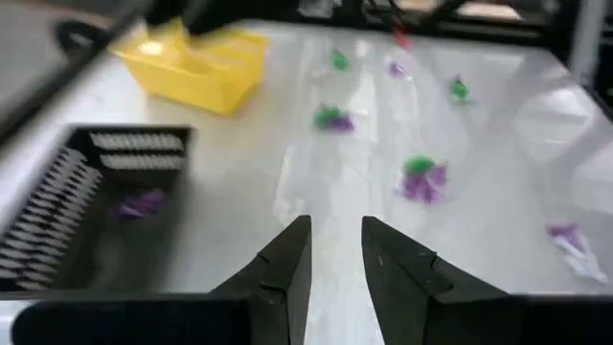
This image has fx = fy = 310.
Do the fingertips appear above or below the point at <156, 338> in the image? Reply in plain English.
The fingertips appear above the point at <156, 338> in the image.
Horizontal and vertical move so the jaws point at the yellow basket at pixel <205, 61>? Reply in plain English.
About 15.8 cm left and 5.7 cm up.
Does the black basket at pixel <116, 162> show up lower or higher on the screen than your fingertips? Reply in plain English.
The black basket at pixel <116, 162> is higher in the photo.
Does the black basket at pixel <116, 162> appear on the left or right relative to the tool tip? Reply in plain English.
For the black basket at pixel <116, 162>, it's left.
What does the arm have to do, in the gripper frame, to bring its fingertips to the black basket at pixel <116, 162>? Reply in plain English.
Move 19.8 cm left, 3.5 cm down and 18.8 cm forward.
